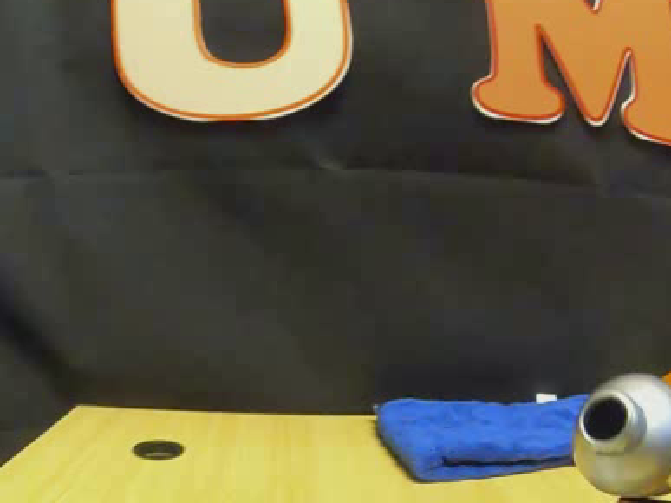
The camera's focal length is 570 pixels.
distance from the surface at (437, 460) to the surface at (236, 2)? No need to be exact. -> 60 centimetres
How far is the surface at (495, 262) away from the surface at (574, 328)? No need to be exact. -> 15 centimetres
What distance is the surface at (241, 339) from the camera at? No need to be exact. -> 65 centimetres
